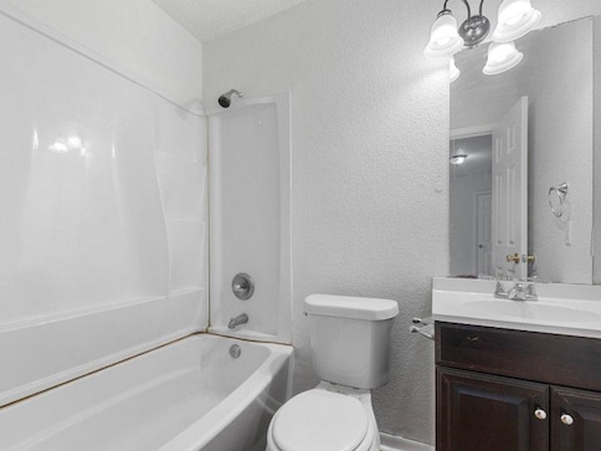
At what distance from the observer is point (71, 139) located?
143 cm

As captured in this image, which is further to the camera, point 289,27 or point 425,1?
point 289,27

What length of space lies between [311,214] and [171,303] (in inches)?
37.9

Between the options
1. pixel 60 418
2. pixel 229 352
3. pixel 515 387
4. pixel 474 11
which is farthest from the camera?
pixel 229 352

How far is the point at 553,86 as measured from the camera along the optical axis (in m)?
1.39

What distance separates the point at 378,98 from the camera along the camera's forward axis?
166 centimetres

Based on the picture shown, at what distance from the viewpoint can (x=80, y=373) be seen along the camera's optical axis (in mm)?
1387

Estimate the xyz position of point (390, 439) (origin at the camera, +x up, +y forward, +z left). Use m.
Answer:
(-1.10, 1.59, -0.46)

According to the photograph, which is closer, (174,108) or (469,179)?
(469,179)

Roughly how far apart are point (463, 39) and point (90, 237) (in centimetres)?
193

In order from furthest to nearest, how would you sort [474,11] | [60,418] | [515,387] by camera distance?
[474,11] > [60,418] > [515,387]

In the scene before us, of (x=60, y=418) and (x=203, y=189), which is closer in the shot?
(x=60, y=418)

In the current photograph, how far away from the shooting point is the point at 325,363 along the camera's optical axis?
1.48 metres

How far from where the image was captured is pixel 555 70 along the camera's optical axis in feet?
4.54

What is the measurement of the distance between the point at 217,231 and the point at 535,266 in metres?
1.76

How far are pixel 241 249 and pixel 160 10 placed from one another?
146 centimetres

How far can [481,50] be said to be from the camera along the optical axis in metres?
1.50

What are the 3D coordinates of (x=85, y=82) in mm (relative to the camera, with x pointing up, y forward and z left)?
(647, 1489, 981)

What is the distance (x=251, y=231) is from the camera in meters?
2.03

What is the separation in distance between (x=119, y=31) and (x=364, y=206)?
1532 millimetres

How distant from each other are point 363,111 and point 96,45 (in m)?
1.33

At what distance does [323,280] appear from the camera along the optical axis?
5.81 feet

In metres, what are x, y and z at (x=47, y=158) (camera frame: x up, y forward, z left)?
(0.27, 1.34, 1.04)
